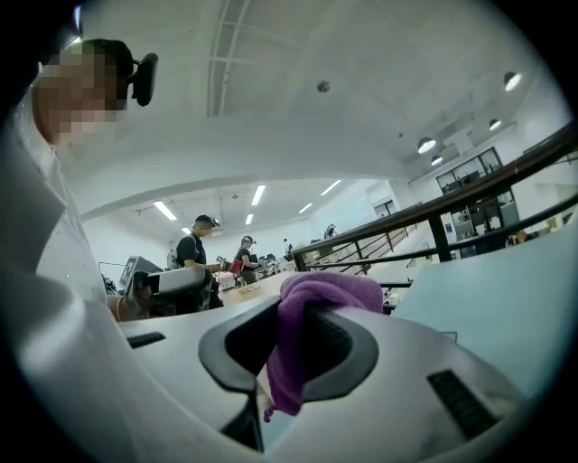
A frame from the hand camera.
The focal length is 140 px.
Measured from the camera, point (277, 147) is 1.9m away.
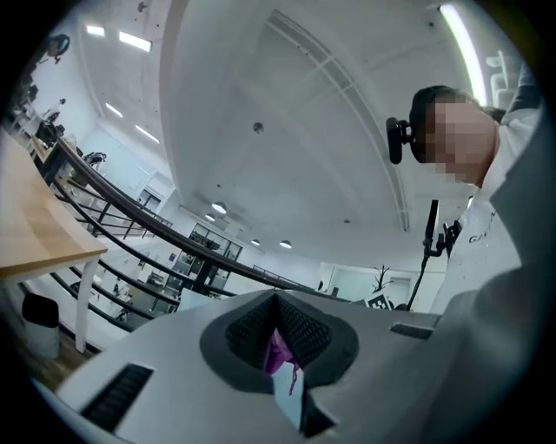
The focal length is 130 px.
Measured from the camera, point (257, 277) is 0.9m away.
